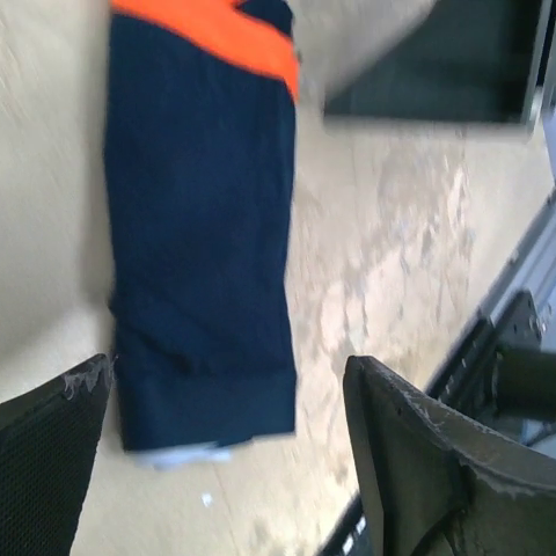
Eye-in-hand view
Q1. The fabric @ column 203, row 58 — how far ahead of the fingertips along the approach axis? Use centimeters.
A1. 14.6

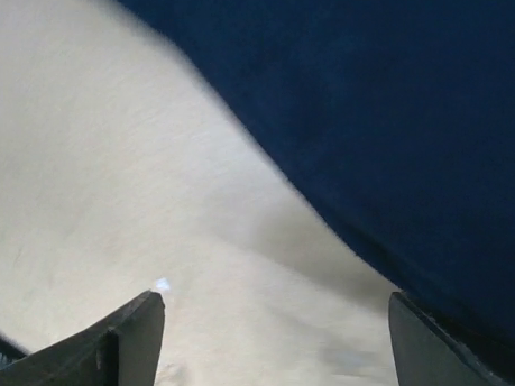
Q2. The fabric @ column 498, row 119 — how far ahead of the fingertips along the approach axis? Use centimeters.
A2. 1.9

